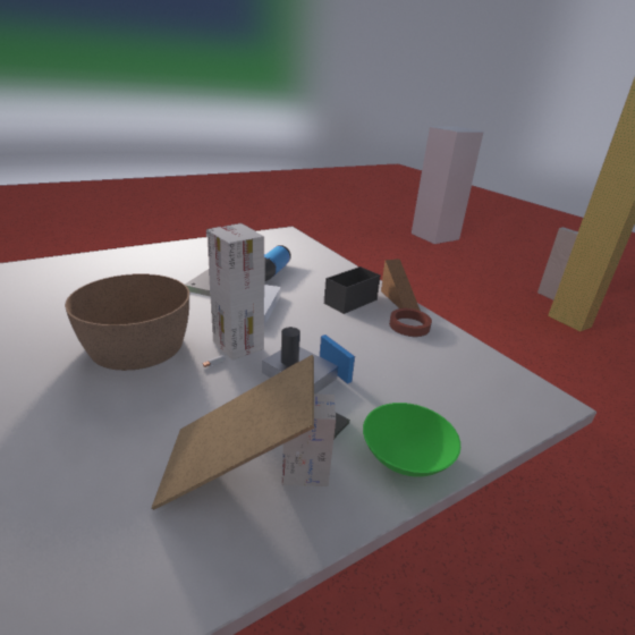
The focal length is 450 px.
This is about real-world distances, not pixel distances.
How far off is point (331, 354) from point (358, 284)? About 0.281 m.
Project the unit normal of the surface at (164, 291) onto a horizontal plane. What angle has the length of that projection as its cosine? About 8 degrees.
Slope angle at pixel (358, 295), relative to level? About 90 degrees.
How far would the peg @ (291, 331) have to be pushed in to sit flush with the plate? About 0.066 m.
